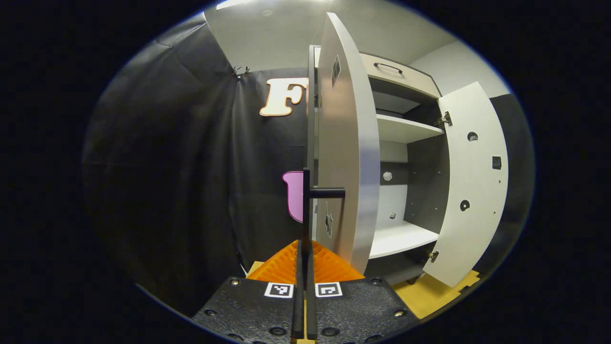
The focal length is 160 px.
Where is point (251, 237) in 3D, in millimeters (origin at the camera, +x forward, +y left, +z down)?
(601, 239, 316)

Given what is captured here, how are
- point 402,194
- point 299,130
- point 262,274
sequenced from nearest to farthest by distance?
point 262,274 → point 402,194 → point 299,130

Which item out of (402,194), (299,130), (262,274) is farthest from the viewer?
(299,130)

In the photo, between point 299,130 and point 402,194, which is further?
point 299,130

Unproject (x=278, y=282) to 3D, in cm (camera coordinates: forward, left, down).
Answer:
(6.8, 1.6, 7.2)

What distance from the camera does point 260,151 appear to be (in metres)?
0.578

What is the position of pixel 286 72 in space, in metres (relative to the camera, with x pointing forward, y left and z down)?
(0.555, 0.084, -0.534)

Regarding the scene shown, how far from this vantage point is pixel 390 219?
0.415m

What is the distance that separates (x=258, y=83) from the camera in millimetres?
561

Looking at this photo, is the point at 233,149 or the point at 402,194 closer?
the point at 402,194

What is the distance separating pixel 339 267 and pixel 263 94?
2.295 feet

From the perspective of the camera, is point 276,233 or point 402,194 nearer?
point 402,194

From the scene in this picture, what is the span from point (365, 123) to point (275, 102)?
1.892 feet

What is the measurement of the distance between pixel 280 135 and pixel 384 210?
48.0 centimetres

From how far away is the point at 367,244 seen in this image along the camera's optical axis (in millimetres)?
96

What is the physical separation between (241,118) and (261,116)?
0.307 ft

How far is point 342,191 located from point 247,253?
2.316 feet

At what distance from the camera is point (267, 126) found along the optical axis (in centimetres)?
57.1

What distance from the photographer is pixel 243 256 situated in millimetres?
607

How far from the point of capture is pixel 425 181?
0.320m

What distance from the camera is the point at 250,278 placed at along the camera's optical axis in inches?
2.65

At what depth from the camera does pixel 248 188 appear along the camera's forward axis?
1.922 feet

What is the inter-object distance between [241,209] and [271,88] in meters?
0.605
